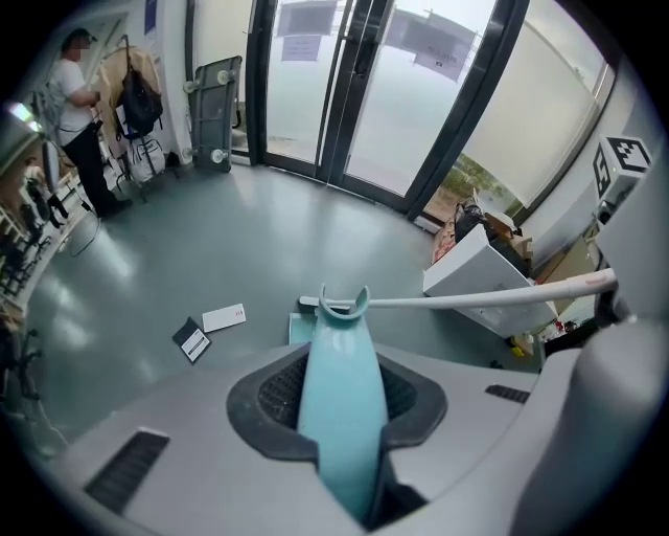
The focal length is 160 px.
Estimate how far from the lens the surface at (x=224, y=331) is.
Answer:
62.1 cm.
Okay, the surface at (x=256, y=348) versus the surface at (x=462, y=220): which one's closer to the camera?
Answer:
The surface at (x=256, y=348).
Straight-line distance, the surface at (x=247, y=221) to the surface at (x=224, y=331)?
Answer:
73.6 cm.
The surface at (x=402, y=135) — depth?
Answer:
96.7 cm.
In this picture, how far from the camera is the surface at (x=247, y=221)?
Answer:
100.1 cm.
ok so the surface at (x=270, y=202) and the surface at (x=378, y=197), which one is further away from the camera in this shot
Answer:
The surface at (x=378, y=197).
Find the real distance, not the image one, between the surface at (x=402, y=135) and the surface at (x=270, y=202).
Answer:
118.0 cm.
